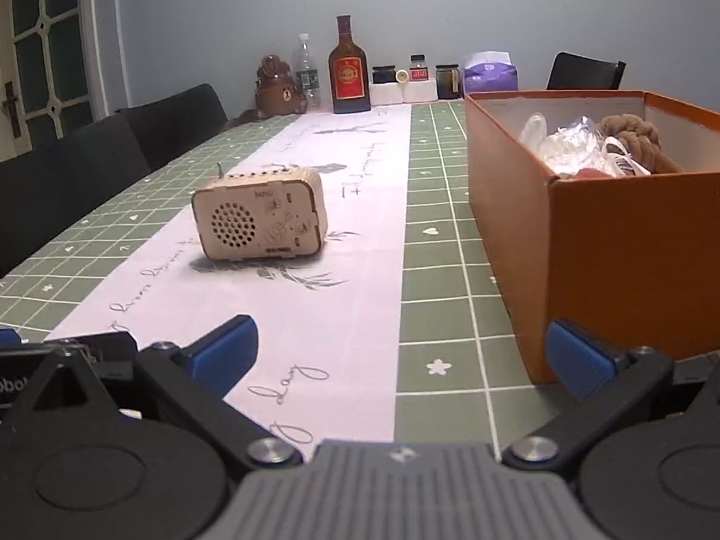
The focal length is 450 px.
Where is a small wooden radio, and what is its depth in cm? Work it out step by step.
Location: (261, 221)
Opposite edges: (255, 169), (263, 259)
Size in pixels = sqrt((263 - 255)**2 + (259 - 169)**2) = 90 px
Actual size ~ 8.0 cm
Distance = focal length * actual size / size in pixels = 450 * 8.0 / 90 = 40.0 cm
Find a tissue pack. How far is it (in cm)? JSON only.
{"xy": [489, 74], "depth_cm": 117.2}
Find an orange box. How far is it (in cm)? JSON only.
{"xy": [681, 254], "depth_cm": 19.3}
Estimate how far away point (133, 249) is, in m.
0.44
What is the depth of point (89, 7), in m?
1.15
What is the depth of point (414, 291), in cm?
32.9
